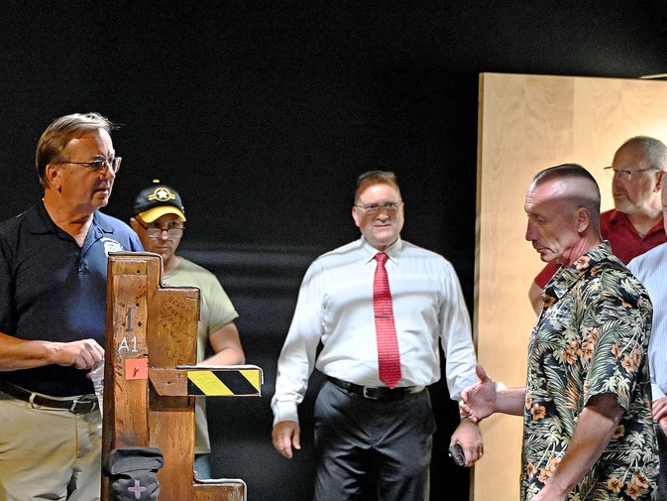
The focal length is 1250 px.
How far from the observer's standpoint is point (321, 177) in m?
5.32

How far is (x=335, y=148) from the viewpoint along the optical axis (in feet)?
17.5

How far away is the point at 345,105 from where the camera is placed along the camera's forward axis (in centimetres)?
534

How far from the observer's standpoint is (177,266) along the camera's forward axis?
16.4 feet

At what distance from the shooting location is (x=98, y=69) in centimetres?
505

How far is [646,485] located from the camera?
3081 mm

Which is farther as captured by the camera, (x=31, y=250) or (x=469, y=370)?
(x=469, y=370)

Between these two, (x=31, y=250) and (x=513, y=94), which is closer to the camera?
(x=31, y=250)

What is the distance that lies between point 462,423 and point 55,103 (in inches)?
81.6

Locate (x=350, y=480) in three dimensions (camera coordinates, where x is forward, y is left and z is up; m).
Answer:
(4.91, -0.07, -0.91)

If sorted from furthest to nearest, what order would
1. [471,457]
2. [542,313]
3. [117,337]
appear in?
[471,457], [542,313], [117,337]

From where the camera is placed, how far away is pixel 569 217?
10.8 feet

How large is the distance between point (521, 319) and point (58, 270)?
2248 millimetres

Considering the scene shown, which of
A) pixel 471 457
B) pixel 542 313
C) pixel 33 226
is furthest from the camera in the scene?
pixel 471 457

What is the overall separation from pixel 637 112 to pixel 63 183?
105 inches

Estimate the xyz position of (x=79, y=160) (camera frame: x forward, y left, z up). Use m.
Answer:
(3.98, 0.81, 0.29)

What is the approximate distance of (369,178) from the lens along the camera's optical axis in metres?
5.15

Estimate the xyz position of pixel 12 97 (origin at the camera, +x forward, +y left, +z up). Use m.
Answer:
(4.95, 1.27, 0.60)

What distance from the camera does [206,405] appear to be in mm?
5113

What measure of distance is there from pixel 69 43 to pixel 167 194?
739 mm

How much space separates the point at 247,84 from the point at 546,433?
2.53m

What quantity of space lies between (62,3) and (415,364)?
2007 millimetres

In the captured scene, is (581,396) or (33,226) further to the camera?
(33,226)
